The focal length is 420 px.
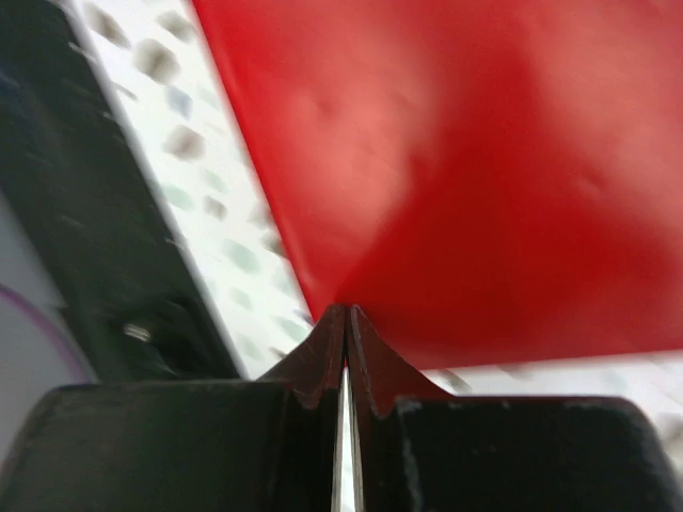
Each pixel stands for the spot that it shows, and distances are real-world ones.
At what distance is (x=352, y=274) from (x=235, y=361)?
15.7cm

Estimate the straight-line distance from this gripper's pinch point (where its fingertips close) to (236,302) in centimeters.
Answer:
12.0

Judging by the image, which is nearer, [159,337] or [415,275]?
[415,275]

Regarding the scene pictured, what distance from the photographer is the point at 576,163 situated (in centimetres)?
13.5

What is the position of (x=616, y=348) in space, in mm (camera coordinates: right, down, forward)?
(83, 27, 130)

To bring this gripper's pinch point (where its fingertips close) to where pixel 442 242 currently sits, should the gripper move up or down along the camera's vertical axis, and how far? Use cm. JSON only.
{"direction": "up", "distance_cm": 2.4}

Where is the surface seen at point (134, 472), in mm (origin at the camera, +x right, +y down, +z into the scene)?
(-15, 15, 30)

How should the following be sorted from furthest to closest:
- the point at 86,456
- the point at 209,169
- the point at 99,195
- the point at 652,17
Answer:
1. the point at 99,195
2. the point at 209,169
3. the point at 652,17
4. the point at 86,456

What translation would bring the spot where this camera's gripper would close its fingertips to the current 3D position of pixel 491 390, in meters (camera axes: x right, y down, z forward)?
(0.077, 0.051, 0.073)

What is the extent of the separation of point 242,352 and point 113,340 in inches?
3.42

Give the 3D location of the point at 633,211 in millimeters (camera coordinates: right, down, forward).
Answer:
(91, -16, 133)

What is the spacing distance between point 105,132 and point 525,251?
0.736 feet

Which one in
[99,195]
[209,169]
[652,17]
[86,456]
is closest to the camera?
[86,456]

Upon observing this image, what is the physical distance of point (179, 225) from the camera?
24.0 centimetres

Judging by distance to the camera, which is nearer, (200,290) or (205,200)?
(205,200)

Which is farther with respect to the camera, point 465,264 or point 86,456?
point 465,264

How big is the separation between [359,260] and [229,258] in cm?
12.1

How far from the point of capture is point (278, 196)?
14.2 centimetres

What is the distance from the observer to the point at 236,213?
0.745 ft

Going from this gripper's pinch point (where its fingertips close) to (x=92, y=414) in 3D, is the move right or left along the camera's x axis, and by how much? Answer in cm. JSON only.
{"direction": "left", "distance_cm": 1.9}

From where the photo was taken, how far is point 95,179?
241 mm

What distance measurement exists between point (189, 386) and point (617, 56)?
151 millimetres

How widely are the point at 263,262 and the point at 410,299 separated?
0.385 ft

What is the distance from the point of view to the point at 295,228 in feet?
0.474

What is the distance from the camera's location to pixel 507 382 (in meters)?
0.218

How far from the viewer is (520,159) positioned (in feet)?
0.450

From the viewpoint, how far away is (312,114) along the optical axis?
0.134m
